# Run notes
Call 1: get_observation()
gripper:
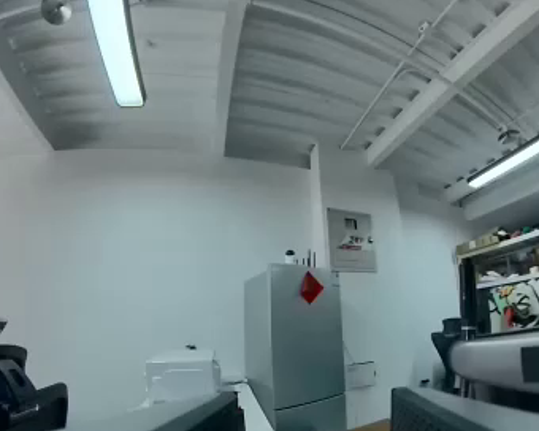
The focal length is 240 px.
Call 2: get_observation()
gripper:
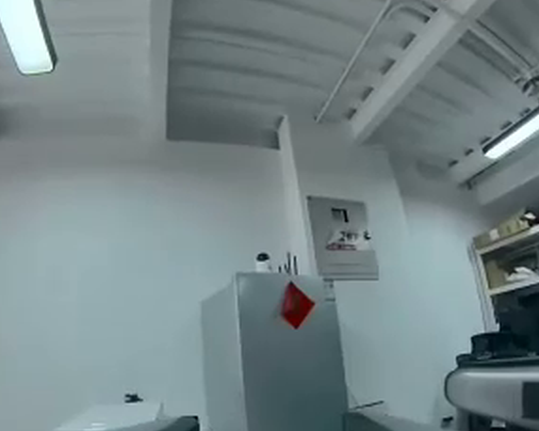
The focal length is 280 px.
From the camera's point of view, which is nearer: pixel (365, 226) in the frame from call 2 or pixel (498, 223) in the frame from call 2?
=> pixel (365, 226) in the frame from call 2
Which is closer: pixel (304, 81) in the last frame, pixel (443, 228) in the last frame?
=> pixel (304, 81) in the last frame
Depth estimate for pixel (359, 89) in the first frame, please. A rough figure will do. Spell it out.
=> one hundred seventy-three centimetres
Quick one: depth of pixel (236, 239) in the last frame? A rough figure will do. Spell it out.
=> one hundred seventy-four centimetres
